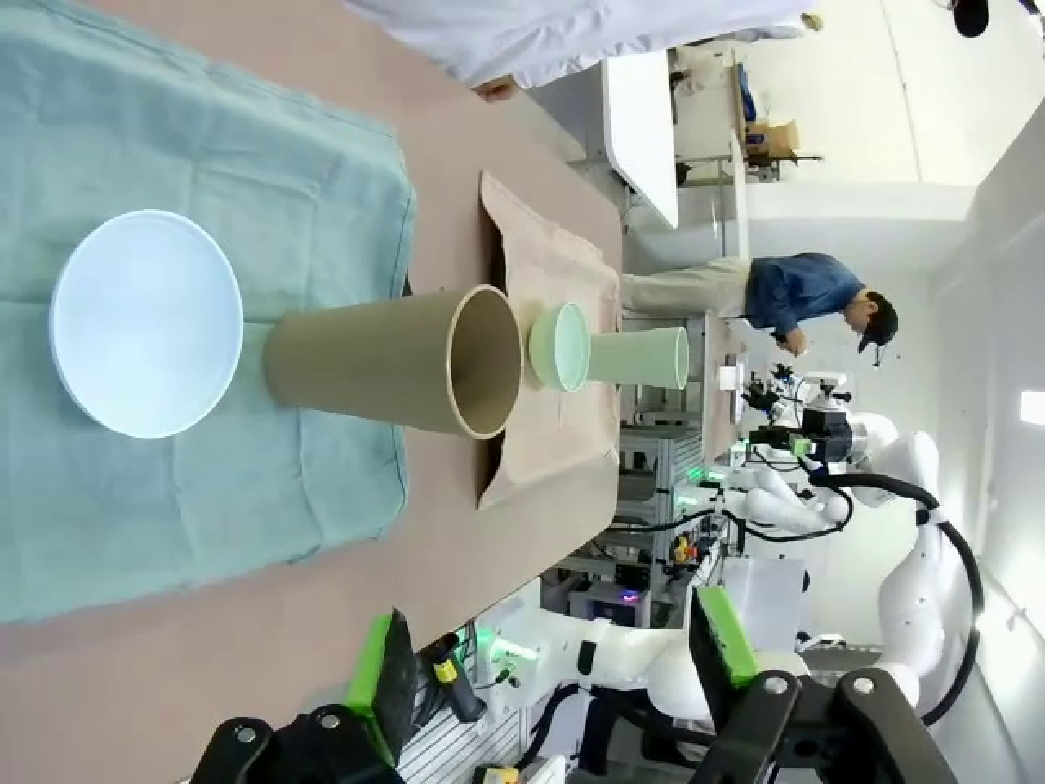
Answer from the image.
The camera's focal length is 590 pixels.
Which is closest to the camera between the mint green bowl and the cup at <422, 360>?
the cup
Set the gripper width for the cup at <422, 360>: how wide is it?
0.072 m
